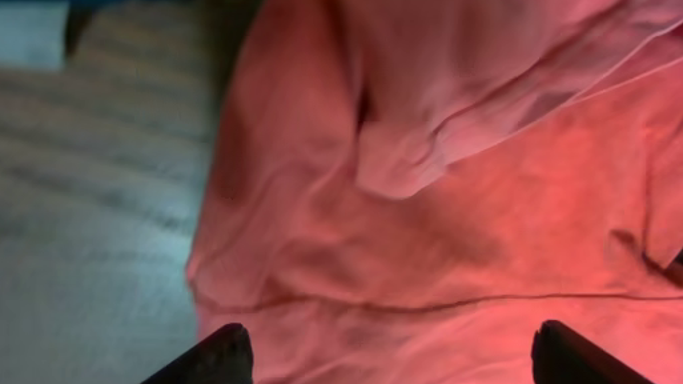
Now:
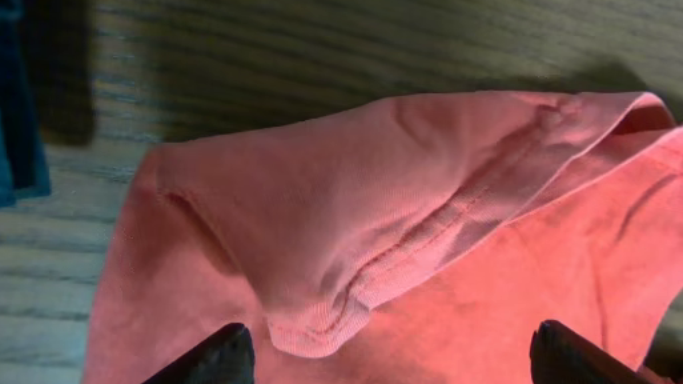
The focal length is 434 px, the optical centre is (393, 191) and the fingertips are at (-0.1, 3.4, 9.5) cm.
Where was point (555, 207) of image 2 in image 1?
[624, 92]
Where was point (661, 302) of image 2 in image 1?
out of view
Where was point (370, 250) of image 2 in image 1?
[456, 103]
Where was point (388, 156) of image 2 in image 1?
[485, 15]
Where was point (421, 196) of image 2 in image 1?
[507, 59]
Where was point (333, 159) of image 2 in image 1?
[439, 6]
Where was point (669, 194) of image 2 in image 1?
out of view
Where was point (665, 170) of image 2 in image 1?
out of view
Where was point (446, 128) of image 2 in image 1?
out of view
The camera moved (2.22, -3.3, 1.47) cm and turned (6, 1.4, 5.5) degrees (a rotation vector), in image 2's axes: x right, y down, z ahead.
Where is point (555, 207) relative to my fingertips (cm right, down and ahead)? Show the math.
In image 1: (624, 92)
Lens distortion: small
With the camera's turn undone = (624, 92) rotated by (-6, -1.4, -5.5) degrees = (598, 119)
Shift in y = 119 - 207 = -88 px
Pixels from centre = 119 - 191 = -72 px
Depth = (focal length * move down - pixels from centre * move ahead) / shift = (434 * (-3.3) - (-72) * 1.47) / (-88) = (-1432.2 - (-105.84)) / (-88) = -1326.36 / (-88) = 15.1 cm
Right of the camera = (x - centre x) * depth / focal length = (555 - 393) * 15.1 / 434 = 5.6 cm
Down from the camera = (y - centre y) * depth / focal length = (207 - 191) * 15.1 / 434 = 0.6 cm
Offset = (right, down, depth) - fingertips = (5.6, 0.6, 15.1) - (-0.1, 3.4, 9.5) = (5.7, -2.8, 5.6) cm
Between the fingers? no
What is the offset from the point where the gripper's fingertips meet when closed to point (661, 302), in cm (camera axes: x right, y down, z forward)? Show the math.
In image 1: out of view, so can't triangulate
Depth: about 16.6 cm
Right of the camera: about 10.4 cm
Down from the camera: about 4.3 cm
Offset = (right, down, depth) - fingertips = (10.4, 4.3, 16.6) - (-0.1, 3.4, 9.5) = (10.5, 0.9, 7.1) cm
Between the fingers? no
